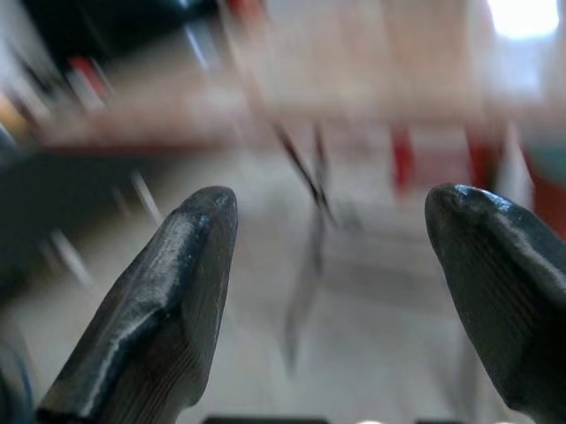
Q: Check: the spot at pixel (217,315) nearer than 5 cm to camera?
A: No
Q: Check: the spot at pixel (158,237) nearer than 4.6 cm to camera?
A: No
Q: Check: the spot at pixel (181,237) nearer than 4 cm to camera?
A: No
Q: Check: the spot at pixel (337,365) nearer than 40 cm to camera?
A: No
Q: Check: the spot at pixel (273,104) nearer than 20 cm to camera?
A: No
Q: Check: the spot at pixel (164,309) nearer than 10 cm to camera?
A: Yes
